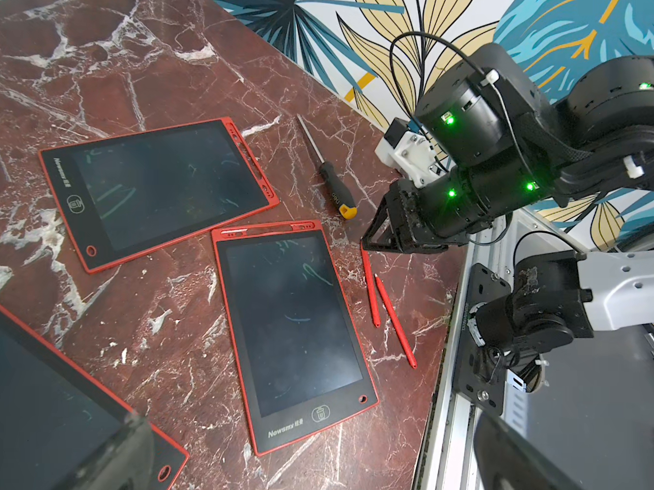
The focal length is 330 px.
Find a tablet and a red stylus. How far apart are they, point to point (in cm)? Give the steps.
Tablet: at (144, 189), depth ~ 36.8 cm
Red stylus: at (386, 300), depth ~ 42.8 cm
Offset in the image plane ~ 31.4 cm
Depth offset = 42.8 - 36.8 = 6.0 cm
Distance = sqrt(offset in the image plane**2 + depth offset**2) = sqrt(31.4**2 + 6.0**2) = 32.0 cm
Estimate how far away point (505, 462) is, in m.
0.079
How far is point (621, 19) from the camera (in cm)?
42.1
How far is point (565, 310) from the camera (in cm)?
33.6
